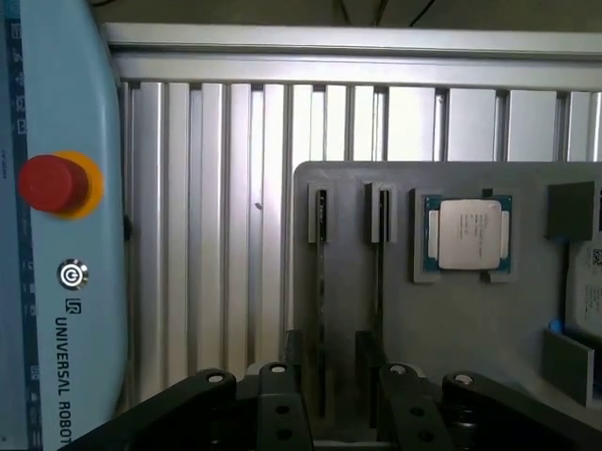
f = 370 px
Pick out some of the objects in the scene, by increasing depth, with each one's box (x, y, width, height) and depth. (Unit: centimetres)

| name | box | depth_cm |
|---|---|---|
| computer processor chip | [437, 199, 67, 72] | 22.3 |
| gray plastic tray | [293, 163, 309, 265] | 23.8 |

